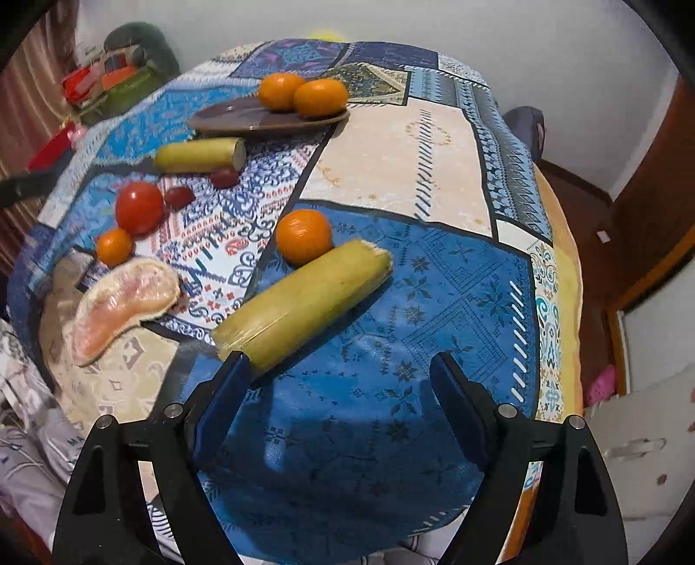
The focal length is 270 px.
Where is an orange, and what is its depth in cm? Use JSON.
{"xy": [302, 234], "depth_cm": 16.4}
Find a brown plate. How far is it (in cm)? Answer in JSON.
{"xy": [239, 116], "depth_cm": 28.5}
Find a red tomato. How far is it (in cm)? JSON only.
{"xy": [138, 203], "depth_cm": 16.7}
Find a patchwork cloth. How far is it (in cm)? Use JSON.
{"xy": [341, 460], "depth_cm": 11.7}
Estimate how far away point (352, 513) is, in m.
0.100
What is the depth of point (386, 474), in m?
0.113
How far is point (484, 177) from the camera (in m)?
0.232
